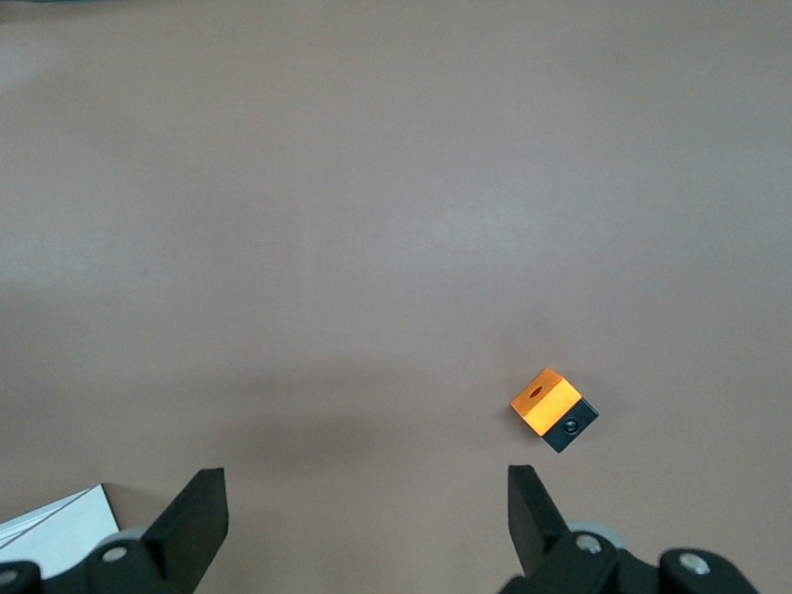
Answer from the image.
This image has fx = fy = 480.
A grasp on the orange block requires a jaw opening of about 7 centimetres.
